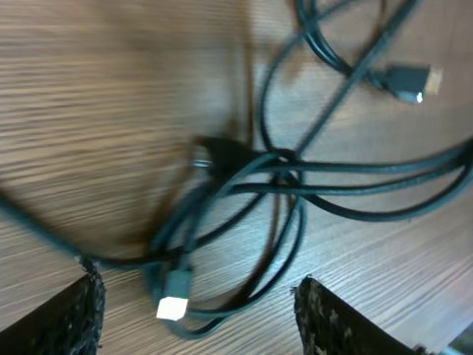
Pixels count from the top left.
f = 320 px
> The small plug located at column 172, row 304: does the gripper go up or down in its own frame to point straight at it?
It's down in the gripper's frame.
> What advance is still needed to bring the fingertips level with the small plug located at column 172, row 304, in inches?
Close to 2.2 inches.
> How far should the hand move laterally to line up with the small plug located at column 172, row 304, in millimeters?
Something like 17 millimeters to the left.
